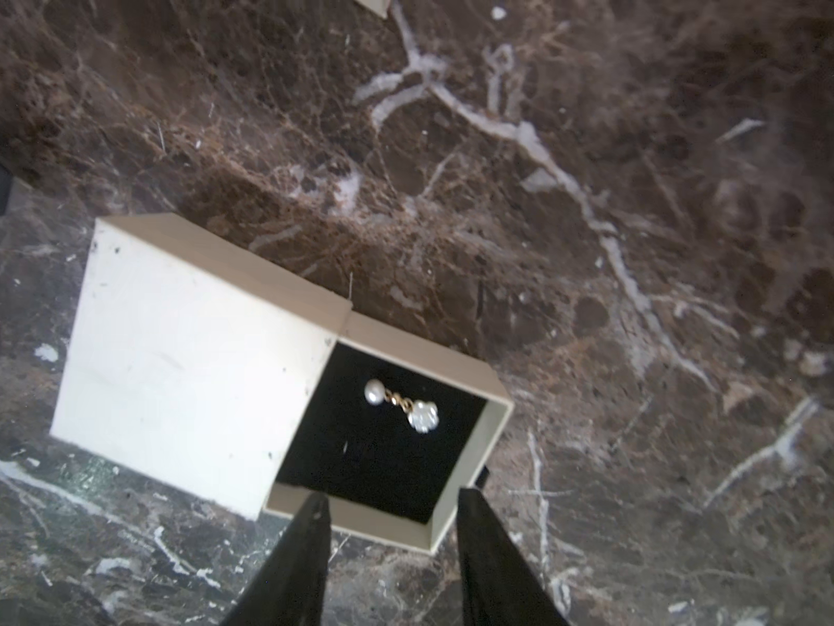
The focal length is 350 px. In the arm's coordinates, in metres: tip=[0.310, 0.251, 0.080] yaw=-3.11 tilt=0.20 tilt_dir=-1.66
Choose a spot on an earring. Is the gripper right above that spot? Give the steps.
Earring: at (420, 409)
Spot straight below the gripper: (392, 410)
Error right in the picture ≈ 0.011 m
Error up in the picture ≈ 0.003 m
Picture right, in the arm's axes = (cos(yaw), sin(yaw)) = (cos(-3.11), sin(-3.11)) = (-1.000, -0.032)
Picture up, in the arm's axes = (-sin(yaw), cos(yaw)) = (0.032, -1.000)
Move = error right × picture right + error up × picture up = 0.011 × (-1.000, -0.032) + 0.003 × (0.032, -1.000) = (-0.011, -0.003) m
New position = tip + move = (0.310, 0.251) + (-0.011, -0.003) = (0.299, 0.248) m
Distance to move = √((-0.011)² + (-0.003)²) = 0.011 m
Lined up (within 0.02 m)? 0.011 < 0.02, so yes
